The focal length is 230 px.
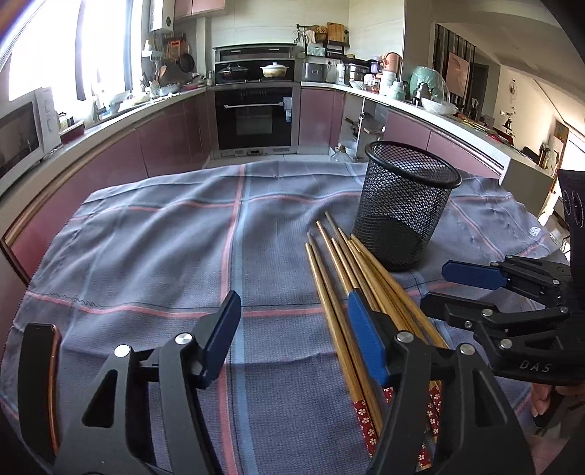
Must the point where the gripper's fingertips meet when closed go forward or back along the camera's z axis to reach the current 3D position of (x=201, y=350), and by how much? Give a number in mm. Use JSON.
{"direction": "back", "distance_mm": 61}

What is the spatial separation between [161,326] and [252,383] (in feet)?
0.264

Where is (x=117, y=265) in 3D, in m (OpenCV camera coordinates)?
(-0.179, 0.029, 0.175)

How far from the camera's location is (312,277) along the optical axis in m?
0.187

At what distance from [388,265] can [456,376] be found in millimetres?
148

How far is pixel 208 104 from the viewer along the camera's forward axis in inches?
69.90

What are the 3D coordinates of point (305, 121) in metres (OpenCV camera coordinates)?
(0.114, -1.156, 2.060)

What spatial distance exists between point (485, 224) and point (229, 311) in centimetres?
37.8

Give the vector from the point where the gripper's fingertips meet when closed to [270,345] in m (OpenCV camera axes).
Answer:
(-0.016, 0.039, 0.010)

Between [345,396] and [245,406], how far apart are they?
0.206ft

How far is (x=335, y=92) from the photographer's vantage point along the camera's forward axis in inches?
72.43

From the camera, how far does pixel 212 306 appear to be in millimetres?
158

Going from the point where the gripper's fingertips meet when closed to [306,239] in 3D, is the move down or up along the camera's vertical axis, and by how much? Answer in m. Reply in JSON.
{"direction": "up", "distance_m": 0.032}

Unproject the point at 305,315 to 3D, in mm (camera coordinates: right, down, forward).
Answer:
(9, 58, 161)

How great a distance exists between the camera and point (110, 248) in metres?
0.189

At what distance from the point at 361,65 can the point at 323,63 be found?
2.678ft

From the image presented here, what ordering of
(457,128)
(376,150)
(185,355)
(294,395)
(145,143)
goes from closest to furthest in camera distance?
(185,355)
(294,395)
(376,150)
(457,128)
(145,143)

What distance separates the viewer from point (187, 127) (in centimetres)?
135.6

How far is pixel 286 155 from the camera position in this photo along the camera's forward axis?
7.368ft

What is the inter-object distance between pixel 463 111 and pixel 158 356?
3114 mm

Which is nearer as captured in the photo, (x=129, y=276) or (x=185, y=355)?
(x=185, y=355)

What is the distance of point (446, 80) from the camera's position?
85.18 inches

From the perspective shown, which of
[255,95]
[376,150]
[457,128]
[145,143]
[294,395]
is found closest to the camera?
[294,395]

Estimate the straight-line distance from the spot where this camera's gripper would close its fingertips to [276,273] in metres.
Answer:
0.060

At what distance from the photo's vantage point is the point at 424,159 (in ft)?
0.624

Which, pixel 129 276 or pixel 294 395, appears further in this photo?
pixel 129 276

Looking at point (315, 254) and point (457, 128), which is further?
point (457, 128)
